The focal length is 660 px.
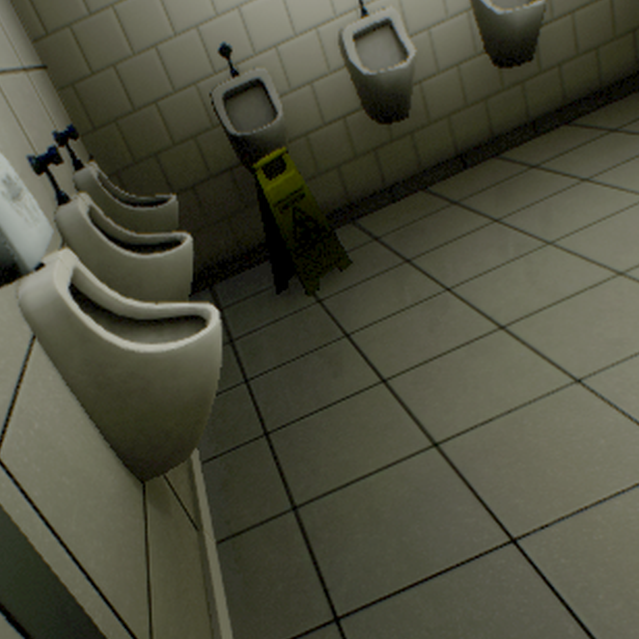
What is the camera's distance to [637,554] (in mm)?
1535

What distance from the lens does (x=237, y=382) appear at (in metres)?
3.02

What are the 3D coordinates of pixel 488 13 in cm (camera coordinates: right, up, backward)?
(93, 167, -411)

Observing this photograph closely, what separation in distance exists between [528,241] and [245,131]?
5.81 ft

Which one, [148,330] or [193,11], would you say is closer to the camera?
[148,330]

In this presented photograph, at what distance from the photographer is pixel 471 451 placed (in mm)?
2056

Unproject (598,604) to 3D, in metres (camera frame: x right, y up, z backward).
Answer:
(0.62, -0.64, -1.45)

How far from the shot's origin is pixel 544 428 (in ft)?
6.70

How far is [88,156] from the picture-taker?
147 inches

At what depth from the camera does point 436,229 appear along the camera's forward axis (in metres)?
3.81

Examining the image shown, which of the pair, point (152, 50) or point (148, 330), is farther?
point (152, 50)

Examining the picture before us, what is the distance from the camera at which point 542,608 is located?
4.86 ft

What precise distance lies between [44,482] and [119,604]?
26 cm

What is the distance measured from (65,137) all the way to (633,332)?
2.33m

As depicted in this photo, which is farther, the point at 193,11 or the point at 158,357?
the point at 193,11

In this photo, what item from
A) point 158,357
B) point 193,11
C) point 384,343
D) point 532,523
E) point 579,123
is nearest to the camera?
point 158,357

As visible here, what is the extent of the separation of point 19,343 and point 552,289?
2.16m

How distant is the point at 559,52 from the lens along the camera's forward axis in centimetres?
448

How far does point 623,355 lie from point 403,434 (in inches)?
29.5

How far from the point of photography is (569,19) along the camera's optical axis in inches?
174

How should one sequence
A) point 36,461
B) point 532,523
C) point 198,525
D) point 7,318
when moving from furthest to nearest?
point 198,525, point 532,523, point 7,318, point 36,461

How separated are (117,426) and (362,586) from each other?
30.9 inches

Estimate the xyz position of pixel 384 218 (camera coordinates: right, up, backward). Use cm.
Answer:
(39, 58, -428)
